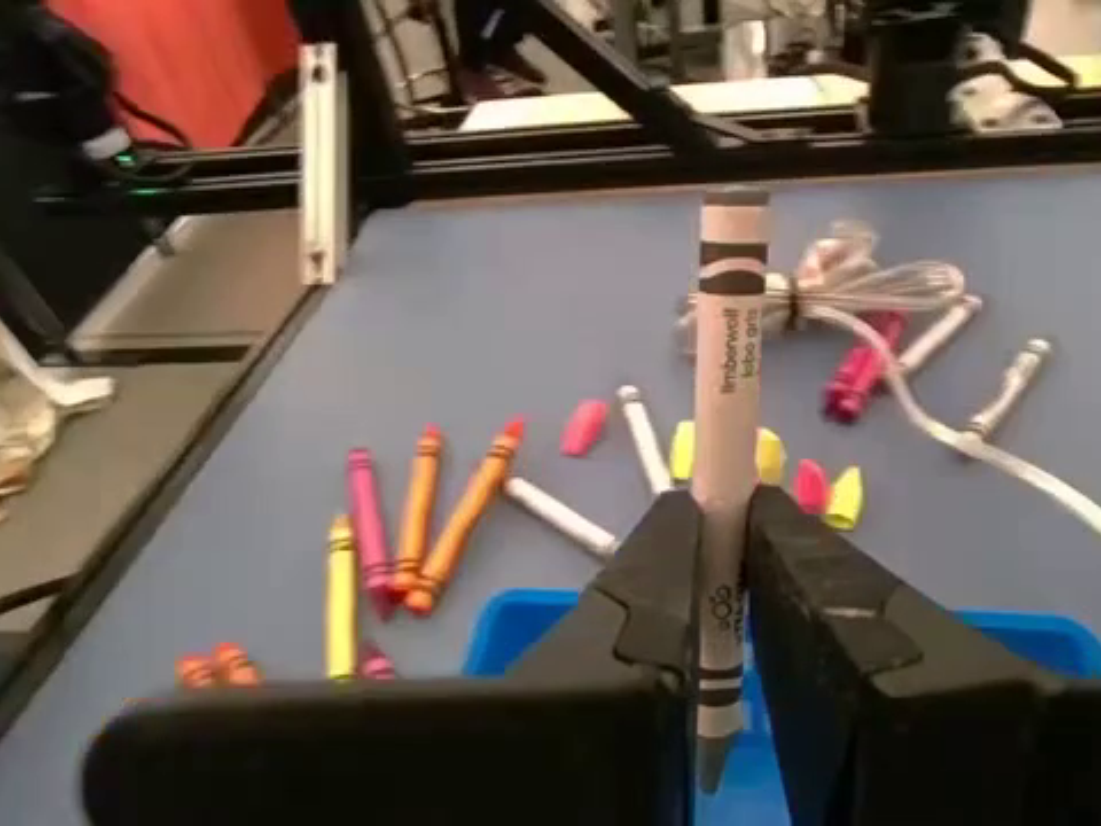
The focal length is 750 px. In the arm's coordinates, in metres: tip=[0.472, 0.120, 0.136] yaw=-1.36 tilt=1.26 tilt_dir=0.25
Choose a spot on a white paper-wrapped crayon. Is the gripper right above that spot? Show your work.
White paper-wrapped crayon: at (725, 345)
Spot straight below the gripper: (719, 538)
Offset right in the picture ≈ 0.003 m
Offset up in the picture ≈ 0.005 m
Picture right, in the arm's axes = (cos(yaw), sin(yaw)) = (cos(-1.36), sin(-1.36)) = (0.209, -0.978)
Picture up, in the arm's axes = (-sin(yaw), cos(yaw)) = (0.978, 0.209)
Move = offset right × picture right + offset up × picture up = 0.003 × (0.209, -0.978) + 0.005 × (0.978, 0.209) = (0.006, -0.002) m
Goal = tip + move = (0.472, 0.120) + (0.006, -0.002) = (0.478, 0.118) m
Length of the move = √(0.006² + (-0.002)²) = 0.006 m
Lined up (within 0.02 m)? 0.006 < 0.02, so yes
